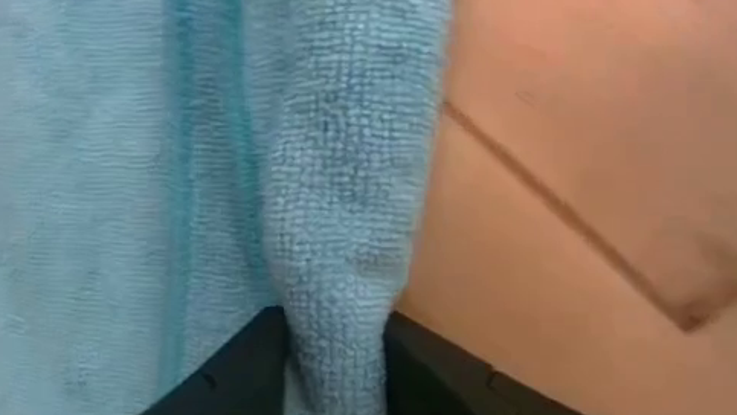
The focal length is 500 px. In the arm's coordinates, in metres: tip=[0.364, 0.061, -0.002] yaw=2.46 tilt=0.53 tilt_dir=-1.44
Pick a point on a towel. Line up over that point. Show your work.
Towel: at (342, 276)
Where the gripper would land: (344, 331)
Gap right in the image ≈ 0.003 m
Gap up in the image ≈ 0.013 m
Image right, in the arm's axes = (cos(yaw), sin(yaw)) = (cos(2.46), sin(2.46)) = (-0.777, 0.630)
Image up, in the arm's axes = (-sin(yaw), cos(yaw)) = (-0.630, -0.777)
Move = gap right × image right + gap up × image up = 0.003 × (-0.777, 0.630) + 0.013 × (-0.630, -0.777) = (-0.011, -0.008) m
New position = tip + move = (0.364, 0.061) + (-0.011, -0.008) = (0.353, 0.053) m
Distance to move = √((-0.011)² + (-0.008)²) = 0.014 m
Lined up to begin with (within 0.02 m)? 0.014 < 0.02, so yes
